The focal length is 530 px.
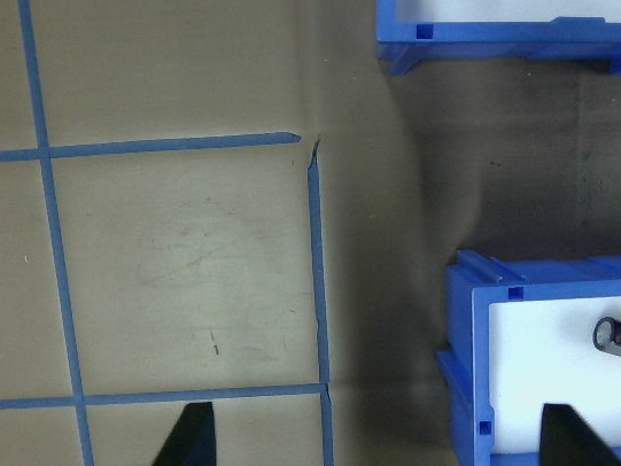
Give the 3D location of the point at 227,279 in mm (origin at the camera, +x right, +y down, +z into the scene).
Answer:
(-77, 43, 494)

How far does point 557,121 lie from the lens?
1.508 feet

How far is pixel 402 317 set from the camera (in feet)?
1.612

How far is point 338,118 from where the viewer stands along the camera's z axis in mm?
468

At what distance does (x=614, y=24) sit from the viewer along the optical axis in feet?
1.053

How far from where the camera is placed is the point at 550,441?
13.1 cm

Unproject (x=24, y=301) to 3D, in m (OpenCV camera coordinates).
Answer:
(-0.269, 0.065, 0.506)

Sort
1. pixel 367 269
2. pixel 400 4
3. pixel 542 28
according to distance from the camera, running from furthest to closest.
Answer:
pixel 367 269 > pixel 400 4 > pixel 542 28

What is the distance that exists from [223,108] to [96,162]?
0.408ft

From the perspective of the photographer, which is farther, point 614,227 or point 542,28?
point 614,227

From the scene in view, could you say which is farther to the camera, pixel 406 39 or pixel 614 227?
pixel 614 227

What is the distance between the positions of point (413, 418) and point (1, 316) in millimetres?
404

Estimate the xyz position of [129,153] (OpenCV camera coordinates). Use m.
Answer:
(-0.162, -0.071, 0.481)

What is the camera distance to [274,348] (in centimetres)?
50.1

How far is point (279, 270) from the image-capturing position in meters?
0.490

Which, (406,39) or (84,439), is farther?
(84,439)

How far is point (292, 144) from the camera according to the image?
47.3 centimetres

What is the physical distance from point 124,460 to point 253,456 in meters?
0.128

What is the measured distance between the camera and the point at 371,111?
1.528 ft

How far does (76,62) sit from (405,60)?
0.935ft

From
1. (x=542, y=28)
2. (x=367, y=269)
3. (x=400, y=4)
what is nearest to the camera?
(x=542, y=28)

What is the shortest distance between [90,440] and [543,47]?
1.710ft

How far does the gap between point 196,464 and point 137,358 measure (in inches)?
16.31
